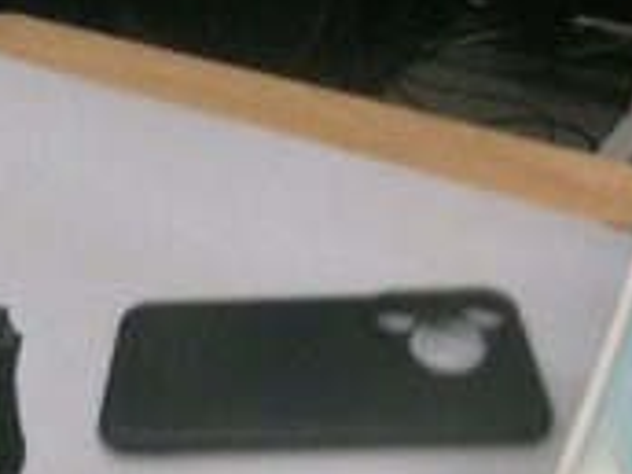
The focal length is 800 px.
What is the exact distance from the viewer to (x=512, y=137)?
19.63 inches

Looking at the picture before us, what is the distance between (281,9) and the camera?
161.2 cm

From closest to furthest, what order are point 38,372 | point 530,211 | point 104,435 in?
1. point 104,435
2. point 38,372
3. point 530,211

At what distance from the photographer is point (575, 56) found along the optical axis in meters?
1.98

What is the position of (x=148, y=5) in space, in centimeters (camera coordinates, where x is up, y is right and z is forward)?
(45.4, -33.3, 160.5)

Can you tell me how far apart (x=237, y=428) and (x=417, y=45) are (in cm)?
180.1

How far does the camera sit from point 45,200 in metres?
0.41

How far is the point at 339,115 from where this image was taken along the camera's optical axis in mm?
523

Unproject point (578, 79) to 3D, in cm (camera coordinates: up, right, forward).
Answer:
(35.6, 59.7, 189.5)

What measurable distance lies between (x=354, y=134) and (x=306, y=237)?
140 millimetres

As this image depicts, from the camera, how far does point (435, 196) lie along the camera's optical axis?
0.41 m

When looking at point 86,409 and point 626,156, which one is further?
point 626,156

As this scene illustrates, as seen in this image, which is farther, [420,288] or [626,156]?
[626,156]

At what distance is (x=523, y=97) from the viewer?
1830 millimetres

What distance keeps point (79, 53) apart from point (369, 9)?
117.7 cm

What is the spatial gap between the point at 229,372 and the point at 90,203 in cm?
15.5

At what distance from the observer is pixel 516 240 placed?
0.38 meters

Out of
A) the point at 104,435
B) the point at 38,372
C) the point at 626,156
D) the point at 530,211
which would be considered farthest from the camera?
the point at 626,156

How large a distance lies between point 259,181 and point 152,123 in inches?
3.73

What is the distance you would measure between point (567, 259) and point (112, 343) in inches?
8.10

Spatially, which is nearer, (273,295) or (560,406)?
(560,406)

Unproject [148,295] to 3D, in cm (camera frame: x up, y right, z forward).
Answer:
(-2.6, -7.4, 34.9)

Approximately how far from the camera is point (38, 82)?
52.3 cm
